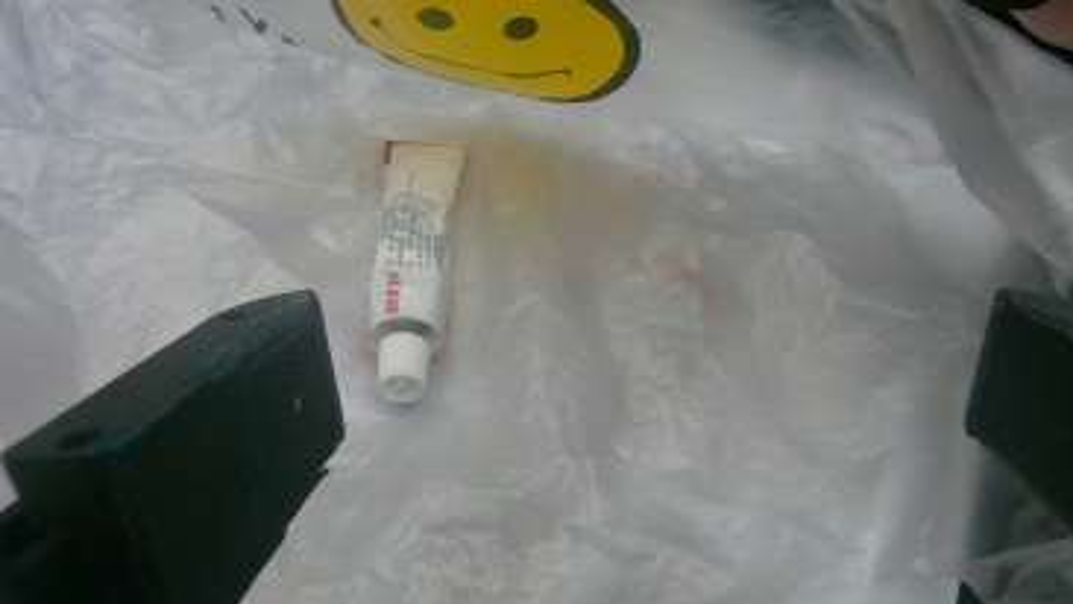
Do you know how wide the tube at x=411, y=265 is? 2 cm.
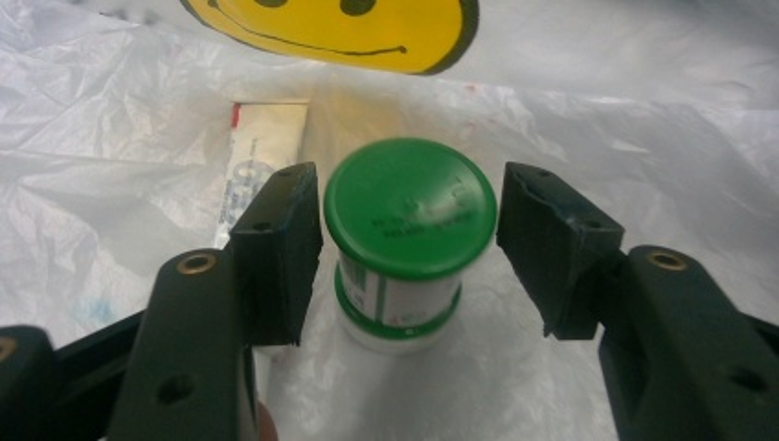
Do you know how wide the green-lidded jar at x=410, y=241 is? 3 cm.
